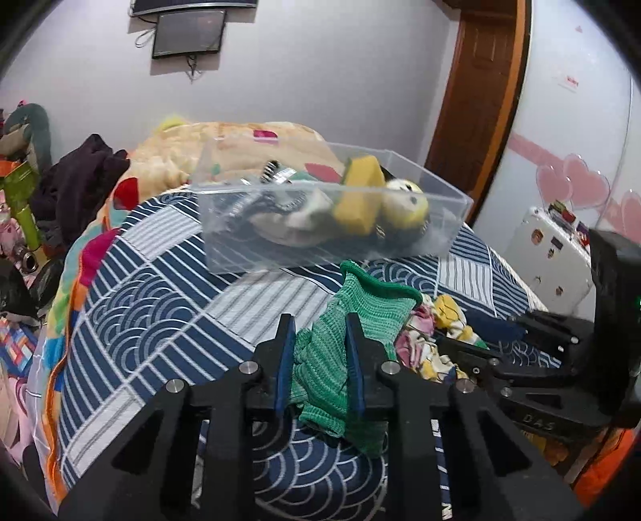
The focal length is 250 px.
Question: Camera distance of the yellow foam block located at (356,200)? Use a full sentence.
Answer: The camera sees the yellow foam block located at (356,200) at a depth of 17.2 centimetres.

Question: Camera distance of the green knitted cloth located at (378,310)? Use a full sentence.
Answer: The camera sees the green knitted cloth located at (378,310) at a depth of 14.0 centimetres.

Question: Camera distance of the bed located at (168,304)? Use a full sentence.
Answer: The camera sees the bed located at (168,304) at a depth of 14.5 centimetres.

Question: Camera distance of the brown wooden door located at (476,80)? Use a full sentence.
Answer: The camera sees the brown wooden door located at (476,80) at a depth of 132.3 centimetres.

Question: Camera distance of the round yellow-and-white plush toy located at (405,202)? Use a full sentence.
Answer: The camera sees the round yellow-and-white plush toy located at (405,202) at a depth of 18.8 centimetres.

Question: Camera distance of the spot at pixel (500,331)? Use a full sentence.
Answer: The camera sees the spot at pixel (500,331) at a depth of 15.2 centimetres.

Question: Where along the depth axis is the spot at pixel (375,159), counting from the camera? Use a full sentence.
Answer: In this image, the depth of the spot at pixel (375,159) is roughly 20.2 centimetres.

